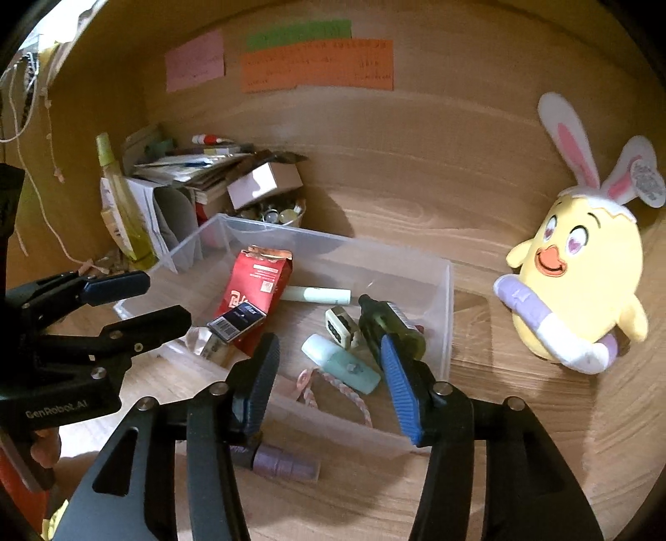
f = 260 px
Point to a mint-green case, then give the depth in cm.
(x=341, y=364), 20.2 centimetres

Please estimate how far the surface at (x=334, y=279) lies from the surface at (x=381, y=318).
Roughly 8.7 centimetres.

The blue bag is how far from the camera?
Not visible.

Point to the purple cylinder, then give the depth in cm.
(x=285, y=465), 13.7 centimetres

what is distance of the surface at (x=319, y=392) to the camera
Roughly 19.8 centimetres.

